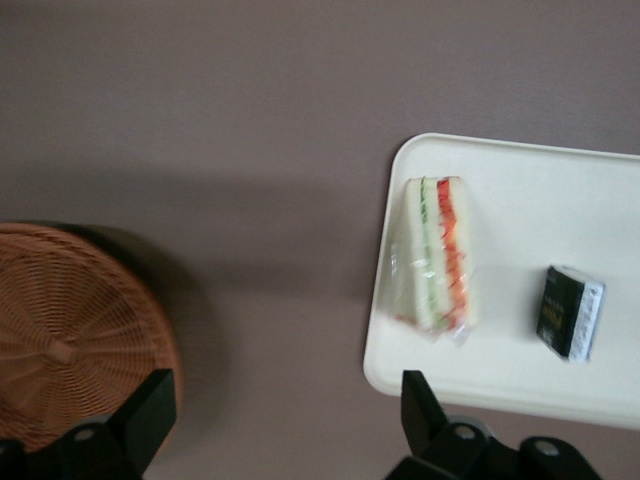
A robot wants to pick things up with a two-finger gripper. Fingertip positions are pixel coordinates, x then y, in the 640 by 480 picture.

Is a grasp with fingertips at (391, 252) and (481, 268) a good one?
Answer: Yes

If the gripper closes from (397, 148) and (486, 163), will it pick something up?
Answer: No

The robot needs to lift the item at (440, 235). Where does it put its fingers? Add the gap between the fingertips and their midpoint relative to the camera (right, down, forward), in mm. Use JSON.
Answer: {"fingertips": [[390, 251], [483, 272]], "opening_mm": 82, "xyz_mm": [98, 15, 335]}

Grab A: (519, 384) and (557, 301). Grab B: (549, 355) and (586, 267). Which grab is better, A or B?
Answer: B

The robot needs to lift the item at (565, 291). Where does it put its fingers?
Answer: [[527, 329], [610, 293]]

